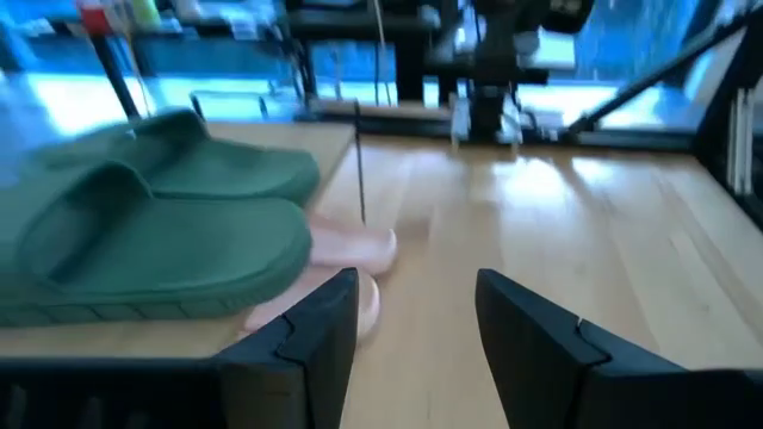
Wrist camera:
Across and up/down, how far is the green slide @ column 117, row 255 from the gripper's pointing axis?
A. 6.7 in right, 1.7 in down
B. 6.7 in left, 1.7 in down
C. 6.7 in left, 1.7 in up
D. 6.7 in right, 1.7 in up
B
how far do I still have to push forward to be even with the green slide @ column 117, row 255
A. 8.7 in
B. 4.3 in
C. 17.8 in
B
